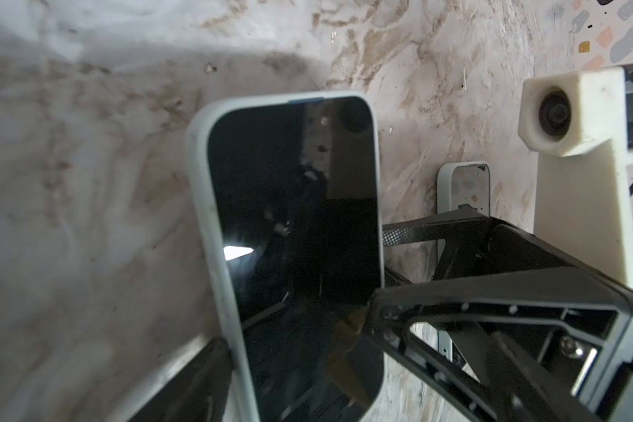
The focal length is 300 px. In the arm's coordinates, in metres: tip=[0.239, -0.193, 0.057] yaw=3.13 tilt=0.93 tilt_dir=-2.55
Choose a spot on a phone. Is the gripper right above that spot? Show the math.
Phone: at (281, 153)
Going straight down, the gripper lands at: (309, 326)
Error right in the picture: about -0.017 m
Error up in the picture: about 0.058 m
Picture right, in the arm's axes = (cos(yaw), sin(yaw)) = (cos(3.13), sin(3.13)) = (-1.000, 0.012)
Picture up, in the arm's axes = (-sin(yaw), cos(yaw)) = (-0.012, -1.000)
Move = error right * picture right + error up * picture up = -0.017 * (-1.000, 0.012) + 0.058 * (-0.012, -1.000) = (0.016, -0.058) m
Goal = tip + move = (0.239, -0.193) + (0.016, -0.058) = (0.255, -0.251) m
Distance to move = sqrt(0.016^2 + (-0.058)^2) = 0.060 m
Lined up (within 0.02 m)? 0.060 >= 0.02, so no
